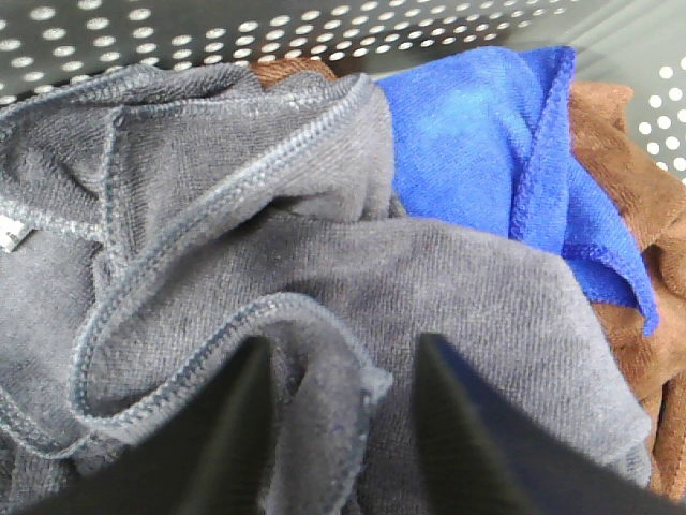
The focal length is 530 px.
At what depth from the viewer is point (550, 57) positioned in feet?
0.656

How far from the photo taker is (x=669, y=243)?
193mm

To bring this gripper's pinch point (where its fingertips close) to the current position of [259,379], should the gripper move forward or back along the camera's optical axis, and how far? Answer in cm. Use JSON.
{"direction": "back", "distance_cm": 2.0}

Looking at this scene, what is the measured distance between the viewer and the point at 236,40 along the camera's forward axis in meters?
0.169

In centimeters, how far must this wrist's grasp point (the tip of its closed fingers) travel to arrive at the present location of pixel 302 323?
1.7

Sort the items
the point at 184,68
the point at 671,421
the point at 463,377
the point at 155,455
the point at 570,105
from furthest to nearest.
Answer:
the point at 570,105 → the point at 671,421 → the point at 184,68 → the point at 463,377 → the point at 155,455

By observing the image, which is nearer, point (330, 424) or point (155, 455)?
point (155, 455)

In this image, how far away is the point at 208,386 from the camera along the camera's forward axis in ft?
0.304

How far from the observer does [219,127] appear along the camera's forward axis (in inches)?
6.50

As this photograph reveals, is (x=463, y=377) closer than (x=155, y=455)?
No

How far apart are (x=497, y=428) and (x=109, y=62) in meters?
0.141

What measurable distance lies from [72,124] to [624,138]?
208mm

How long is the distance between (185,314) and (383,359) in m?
0.057

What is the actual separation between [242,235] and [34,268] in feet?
0.218

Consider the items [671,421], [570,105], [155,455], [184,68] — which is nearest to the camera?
[155,455]

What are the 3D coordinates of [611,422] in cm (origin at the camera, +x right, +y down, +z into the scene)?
(6.8, 4.8, 13.5)

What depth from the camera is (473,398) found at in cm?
8.9

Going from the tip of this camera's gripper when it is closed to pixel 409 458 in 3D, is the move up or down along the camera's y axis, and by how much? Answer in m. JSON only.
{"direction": "down", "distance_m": 0.031}

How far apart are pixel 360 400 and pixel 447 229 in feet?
0.228

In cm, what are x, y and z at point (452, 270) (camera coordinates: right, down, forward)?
(3.2, 1.1, 15.4)

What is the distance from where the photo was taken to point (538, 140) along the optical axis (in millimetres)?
187

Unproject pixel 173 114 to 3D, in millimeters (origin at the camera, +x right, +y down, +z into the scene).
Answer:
(-50, -36, 160)

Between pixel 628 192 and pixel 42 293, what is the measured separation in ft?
0.666

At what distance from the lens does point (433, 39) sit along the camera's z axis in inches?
8.67

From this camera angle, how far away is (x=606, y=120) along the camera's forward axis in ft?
0.741

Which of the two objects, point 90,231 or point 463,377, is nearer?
point 463,377

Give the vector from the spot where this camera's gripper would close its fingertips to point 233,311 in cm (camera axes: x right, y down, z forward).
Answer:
(-2.9, -1.1, 2.1)
